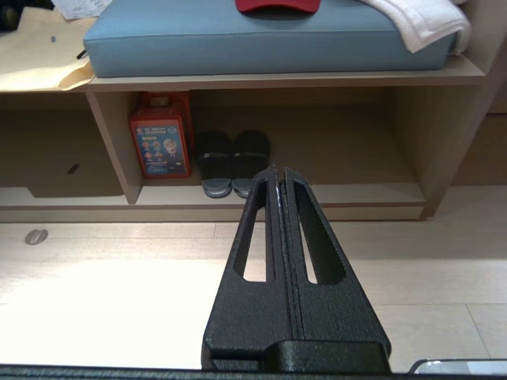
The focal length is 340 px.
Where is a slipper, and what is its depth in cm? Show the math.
Pixel: (213, 141)
Edges: (198, 165), (231, 163)
Apparent span = sqrt((231 - 198)**2 + (165 - 163)**2) = 33 px
Actual span ~ 9.5 cm
Depth = focal length * actual span / apparent span = 340 * 9.5 / 33 = 97.9 cm
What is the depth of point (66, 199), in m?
0.951
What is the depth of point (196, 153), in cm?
102.5
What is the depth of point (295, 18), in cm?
65.4
